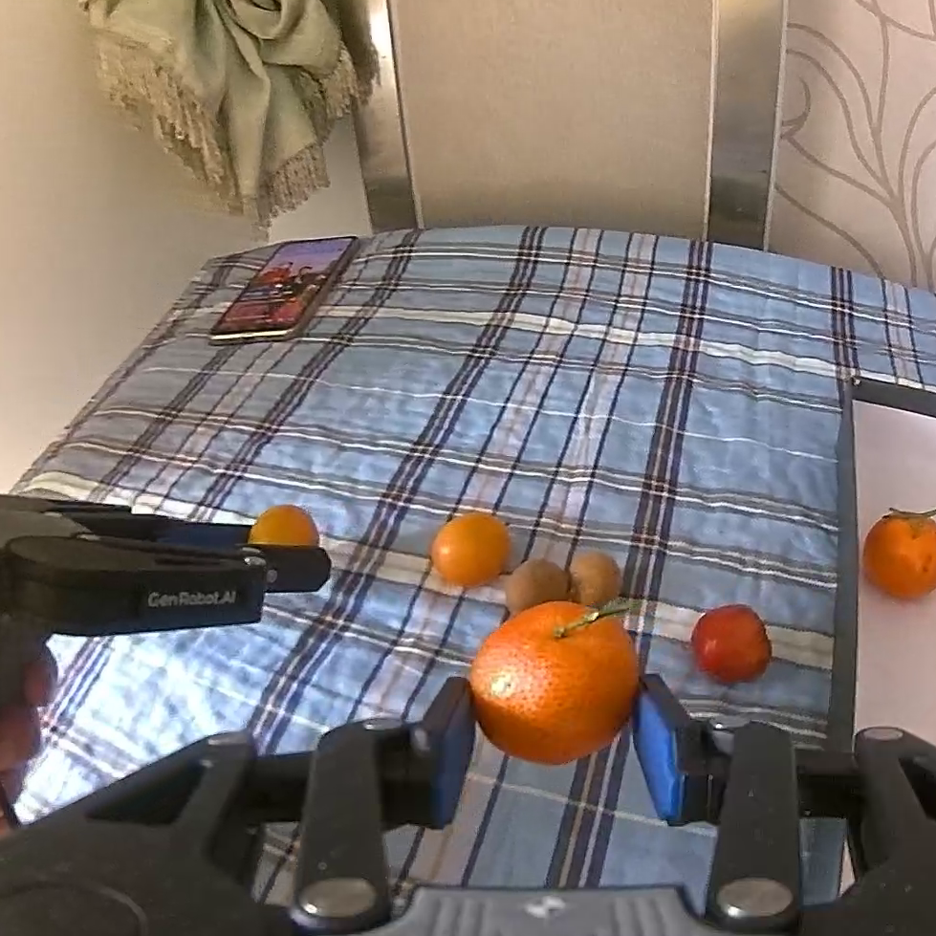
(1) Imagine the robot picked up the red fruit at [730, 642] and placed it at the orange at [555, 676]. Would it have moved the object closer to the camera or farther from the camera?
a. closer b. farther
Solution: a. closer
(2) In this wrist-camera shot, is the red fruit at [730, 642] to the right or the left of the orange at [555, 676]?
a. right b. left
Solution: a. right
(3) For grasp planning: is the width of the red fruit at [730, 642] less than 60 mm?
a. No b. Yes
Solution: b. Yes
